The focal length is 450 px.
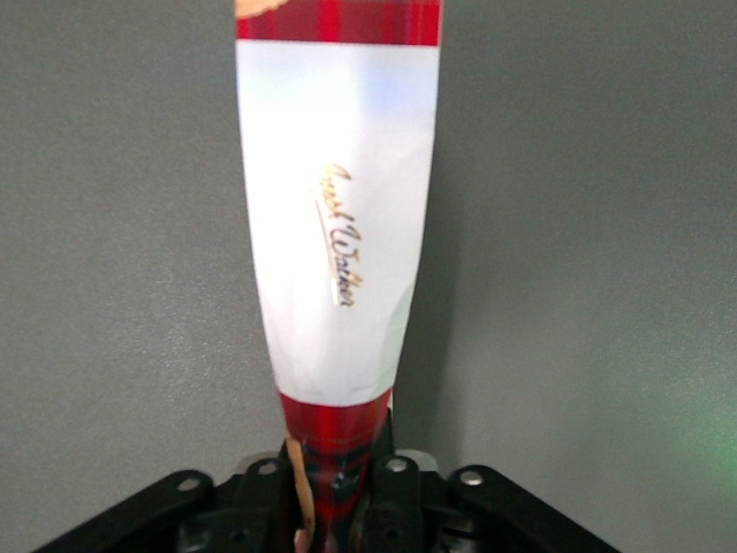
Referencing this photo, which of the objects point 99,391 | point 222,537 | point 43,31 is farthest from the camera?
point 99,391

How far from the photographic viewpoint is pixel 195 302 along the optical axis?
181 mm

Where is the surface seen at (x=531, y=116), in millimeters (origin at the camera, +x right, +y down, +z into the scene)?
(63, -65, 175)

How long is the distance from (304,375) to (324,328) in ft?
0.04

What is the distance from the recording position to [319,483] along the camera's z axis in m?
0.12

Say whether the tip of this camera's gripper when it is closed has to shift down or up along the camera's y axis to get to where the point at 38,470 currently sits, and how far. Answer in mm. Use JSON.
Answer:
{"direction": "down", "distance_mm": 30}

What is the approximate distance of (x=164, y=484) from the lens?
4.26 inches

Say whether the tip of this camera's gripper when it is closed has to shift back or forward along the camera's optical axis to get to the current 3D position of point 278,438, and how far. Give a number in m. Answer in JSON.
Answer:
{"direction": "forward", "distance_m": 0.037}

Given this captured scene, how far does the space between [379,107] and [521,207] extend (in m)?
0.12

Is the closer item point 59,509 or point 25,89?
point 25,89

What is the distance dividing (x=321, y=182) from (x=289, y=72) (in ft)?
0.07

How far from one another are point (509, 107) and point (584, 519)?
0.673 feet

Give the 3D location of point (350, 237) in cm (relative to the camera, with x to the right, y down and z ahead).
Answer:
(-0.4, -0.9, 9.3)

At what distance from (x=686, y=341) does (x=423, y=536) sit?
0.606 feet

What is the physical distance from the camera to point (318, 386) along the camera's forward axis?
4.15 inches

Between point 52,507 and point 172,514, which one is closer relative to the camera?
point 172,514

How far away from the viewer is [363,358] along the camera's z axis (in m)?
0.10

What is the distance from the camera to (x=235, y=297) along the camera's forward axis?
182 mm

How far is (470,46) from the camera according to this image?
0.17 meters

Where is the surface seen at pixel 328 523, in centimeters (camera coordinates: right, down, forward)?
(-1.1, 6.4, 11.8)

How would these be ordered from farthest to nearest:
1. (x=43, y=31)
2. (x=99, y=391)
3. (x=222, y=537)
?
(x=99, y=391) → (x=43, y=31) → (x=222, y=537)

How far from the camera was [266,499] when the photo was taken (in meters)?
0.10

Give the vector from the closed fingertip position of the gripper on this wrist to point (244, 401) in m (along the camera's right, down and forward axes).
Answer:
(-0.043, 0.000, 0.031)

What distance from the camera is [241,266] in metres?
0.18

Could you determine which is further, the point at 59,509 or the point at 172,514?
the point at 59,509

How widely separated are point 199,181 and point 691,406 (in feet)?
0.81

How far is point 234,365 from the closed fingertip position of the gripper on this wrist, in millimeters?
56
